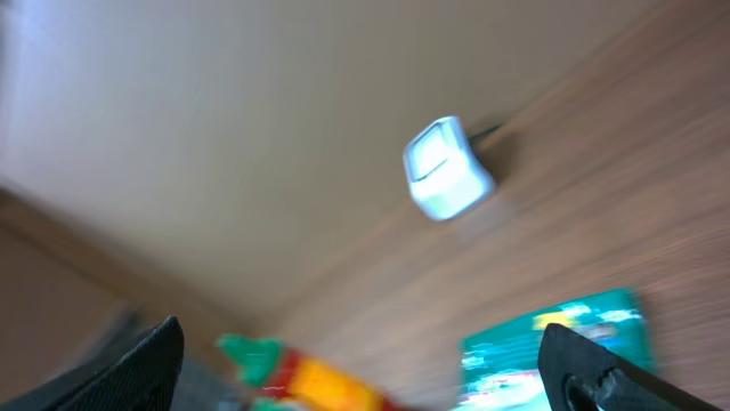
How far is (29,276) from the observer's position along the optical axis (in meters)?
0.87

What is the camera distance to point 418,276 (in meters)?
0.49

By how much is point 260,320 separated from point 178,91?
2.026 ft

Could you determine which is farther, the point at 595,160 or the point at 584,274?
the point at 595,160

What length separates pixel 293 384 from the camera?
0.952 ft

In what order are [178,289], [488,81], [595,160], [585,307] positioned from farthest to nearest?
[178,289] > [488,81] > [595,160] > [585,307]

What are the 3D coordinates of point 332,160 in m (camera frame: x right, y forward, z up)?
(-0.054, 0.687, 0.081)

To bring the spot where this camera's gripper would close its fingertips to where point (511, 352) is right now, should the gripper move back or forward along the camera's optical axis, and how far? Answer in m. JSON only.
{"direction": "forward", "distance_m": 0.174}

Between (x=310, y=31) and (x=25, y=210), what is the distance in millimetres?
913

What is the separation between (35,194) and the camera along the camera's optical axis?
947 millimetres

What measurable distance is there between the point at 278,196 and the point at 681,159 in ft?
2.11

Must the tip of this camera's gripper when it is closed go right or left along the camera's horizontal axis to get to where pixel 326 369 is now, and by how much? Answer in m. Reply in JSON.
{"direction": "left", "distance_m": 0.029}

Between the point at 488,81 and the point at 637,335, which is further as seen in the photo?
the point at 488,81

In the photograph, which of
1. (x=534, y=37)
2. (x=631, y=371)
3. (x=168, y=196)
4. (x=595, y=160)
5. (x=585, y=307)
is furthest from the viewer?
(x=168, y=196)

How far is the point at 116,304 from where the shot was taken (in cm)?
95.4

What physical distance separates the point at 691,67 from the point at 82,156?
105.3cm

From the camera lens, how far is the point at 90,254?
978 mm

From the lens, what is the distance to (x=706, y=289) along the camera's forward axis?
0.22 metres

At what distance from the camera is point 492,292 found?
1.185ft

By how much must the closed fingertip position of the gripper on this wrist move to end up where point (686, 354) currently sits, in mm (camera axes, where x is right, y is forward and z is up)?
(181, 110, -49)

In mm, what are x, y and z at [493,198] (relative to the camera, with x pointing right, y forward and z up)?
(167, 469, 8)

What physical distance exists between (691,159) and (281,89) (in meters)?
0.54

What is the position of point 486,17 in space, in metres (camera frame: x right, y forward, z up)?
(0.168, 0.494, 0.251)

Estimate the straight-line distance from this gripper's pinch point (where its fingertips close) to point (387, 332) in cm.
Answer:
38.9

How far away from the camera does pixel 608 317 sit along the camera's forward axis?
0.761 ft

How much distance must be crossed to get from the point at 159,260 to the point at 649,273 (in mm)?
1064

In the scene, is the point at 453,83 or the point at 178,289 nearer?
the point at 453,83
